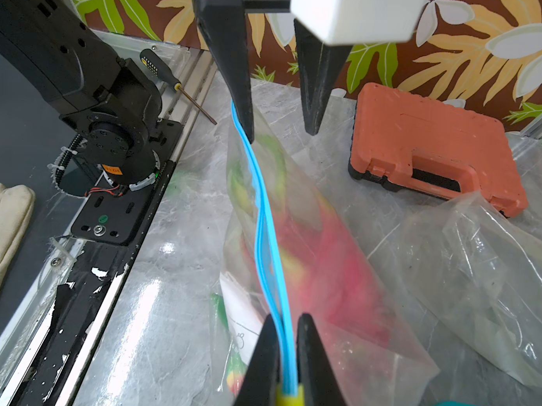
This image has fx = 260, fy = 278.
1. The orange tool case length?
27.0 centimetres
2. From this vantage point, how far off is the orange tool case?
42.4 centimetres
